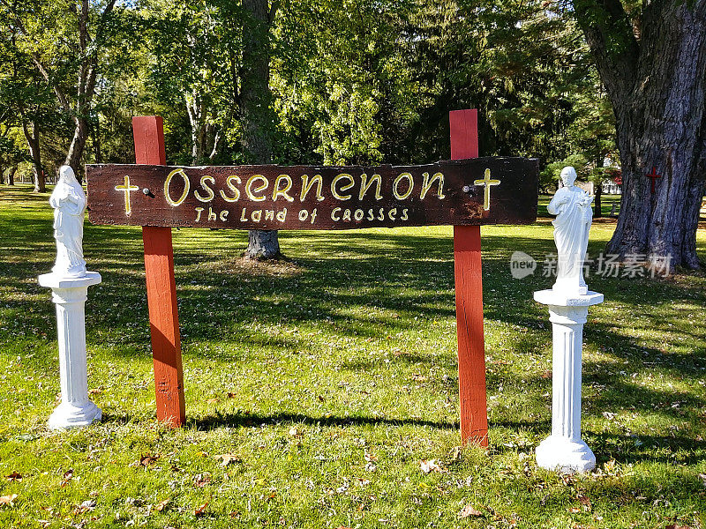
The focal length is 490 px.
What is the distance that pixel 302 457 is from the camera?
428 cm

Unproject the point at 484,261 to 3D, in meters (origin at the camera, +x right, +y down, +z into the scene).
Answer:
(4.05, -0.10, 15.21)

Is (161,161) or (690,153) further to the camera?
(690,153)

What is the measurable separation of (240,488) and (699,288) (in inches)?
461

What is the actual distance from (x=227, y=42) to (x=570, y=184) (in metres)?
8.76

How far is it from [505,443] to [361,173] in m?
2.79

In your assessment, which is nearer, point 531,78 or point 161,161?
point 161,161

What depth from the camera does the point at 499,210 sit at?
4148 mm

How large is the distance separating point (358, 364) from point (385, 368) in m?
0.36

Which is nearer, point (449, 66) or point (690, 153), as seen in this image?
point (690, 153)

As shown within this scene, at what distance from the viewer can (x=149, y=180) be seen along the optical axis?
14.7 feet

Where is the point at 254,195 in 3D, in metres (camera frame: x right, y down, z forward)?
(-0.88, -0.62, 4.41)

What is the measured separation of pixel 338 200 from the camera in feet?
14.3

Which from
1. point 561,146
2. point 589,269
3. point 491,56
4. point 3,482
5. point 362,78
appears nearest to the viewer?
point 3,482

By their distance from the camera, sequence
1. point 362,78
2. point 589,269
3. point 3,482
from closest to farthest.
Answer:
point 3,482, point 589,269, point 362,78

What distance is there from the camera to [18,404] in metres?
5.21

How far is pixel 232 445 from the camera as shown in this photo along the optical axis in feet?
14.7

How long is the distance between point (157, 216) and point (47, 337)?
4257 millimetres

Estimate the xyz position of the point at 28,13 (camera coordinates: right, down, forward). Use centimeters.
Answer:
(-1176, -910, 1784)

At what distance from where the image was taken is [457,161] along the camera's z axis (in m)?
4.15

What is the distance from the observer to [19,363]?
634 cm

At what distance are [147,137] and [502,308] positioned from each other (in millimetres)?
7196

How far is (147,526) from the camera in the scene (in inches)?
134
